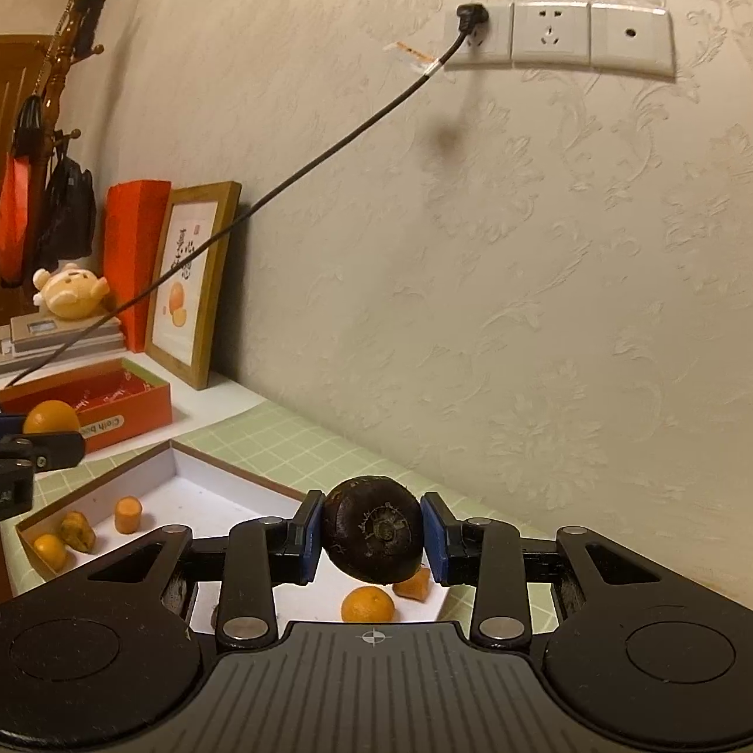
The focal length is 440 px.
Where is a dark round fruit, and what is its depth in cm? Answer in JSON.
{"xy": [372, 522], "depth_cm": 12.4}
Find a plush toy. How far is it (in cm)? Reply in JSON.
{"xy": [73, 292], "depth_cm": 77.6}
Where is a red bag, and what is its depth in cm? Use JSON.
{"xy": [9, 266], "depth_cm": 90.9}
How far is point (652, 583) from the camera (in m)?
0.061
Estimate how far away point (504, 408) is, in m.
0.471
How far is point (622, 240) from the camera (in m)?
0.347
